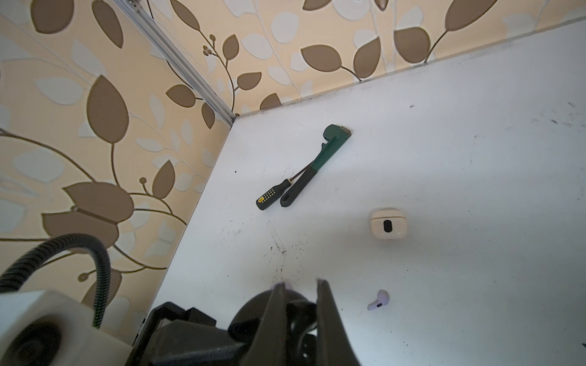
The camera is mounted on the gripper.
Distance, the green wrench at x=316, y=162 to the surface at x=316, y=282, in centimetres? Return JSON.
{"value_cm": 23.5}
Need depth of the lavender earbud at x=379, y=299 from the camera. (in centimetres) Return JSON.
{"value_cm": 29.8}
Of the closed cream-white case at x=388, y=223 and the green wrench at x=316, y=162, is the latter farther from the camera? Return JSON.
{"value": true}
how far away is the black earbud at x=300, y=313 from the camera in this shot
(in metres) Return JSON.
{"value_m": 0.092}
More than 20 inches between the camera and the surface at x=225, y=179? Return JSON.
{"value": true}
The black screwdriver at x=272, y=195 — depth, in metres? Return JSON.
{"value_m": 0.470}
